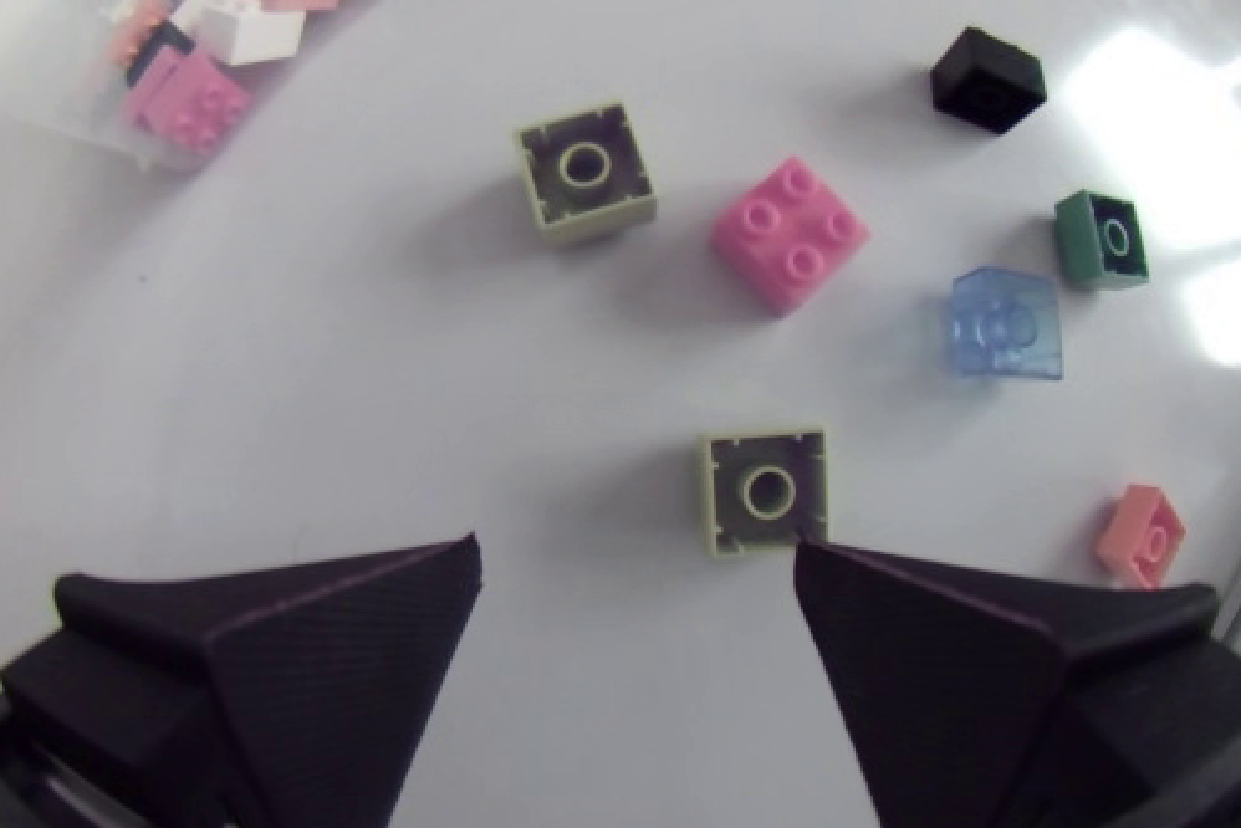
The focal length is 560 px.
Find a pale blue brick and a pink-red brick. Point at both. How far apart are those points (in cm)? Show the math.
Pale blue brick: pixel (1005, 326), depth ~ 13.8 cm
Pink-red brick: pixel (789, 237), depth ~ 14.0 cm
Offset in the image plane ~ 7.0 cm
Depth offset = 14.0 - 13.8 = 0.2 cm
Total distance = sqrt(offset in the image plane**2 + depth offset**2) = sqrt(7.0**2 + 0.2**2) = 7.0 cm
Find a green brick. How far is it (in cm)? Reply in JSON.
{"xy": [1100, 237], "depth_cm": 14.0}
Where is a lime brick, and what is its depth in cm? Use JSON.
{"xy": [764, 488], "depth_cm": 13.9}
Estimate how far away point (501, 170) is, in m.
0.160
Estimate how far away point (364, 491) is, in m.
0.158
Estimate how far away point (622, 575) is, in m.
0.158
